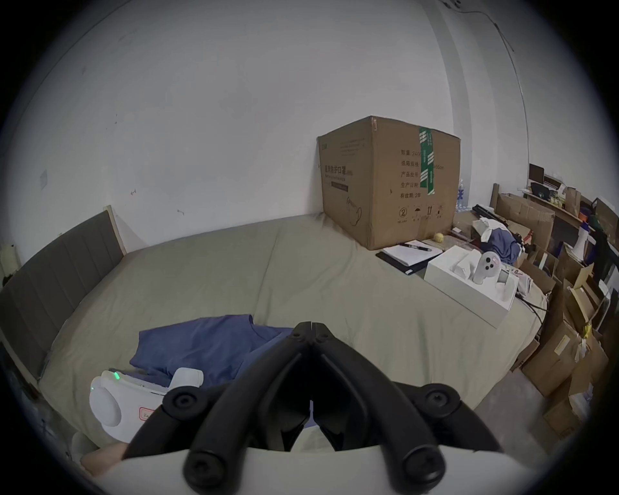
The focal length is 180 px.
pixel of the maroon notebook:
not in view
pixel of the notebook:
(413, 252)
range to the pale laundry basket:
no pale laundry basket visible
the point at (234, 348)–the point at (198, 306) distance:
0.21 m
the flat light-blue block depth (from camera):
flat light-blue block not found
